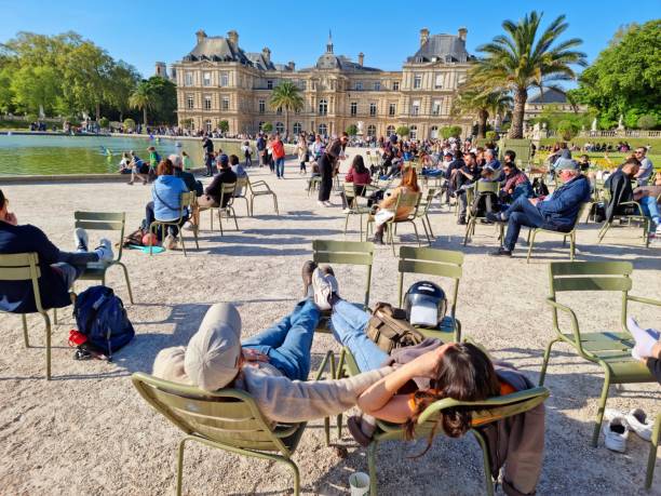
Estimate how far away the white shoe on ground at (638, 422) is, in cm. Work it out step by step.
Edges: (628, 412), (651, 440)
Actual size ≈ 21.7 cm
Size in the image = √((651 − 628)² + (440 − 412)²) = 36 px
Focal length ≈ 440 px
Depth = focal length × actual size / size in the image = 440 × 21.7 / 36 = 265.2 cm
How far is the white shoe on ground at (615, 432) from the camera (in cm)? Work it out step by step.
Edges: (616, 416), (616, 452)
Actual size ≈ 21.1 cm
Size in the image = 452 − 416 = 36 px
Depth = focal length × actual size / size in the image = 440 × 21.1 / 36 = 257.9 cm
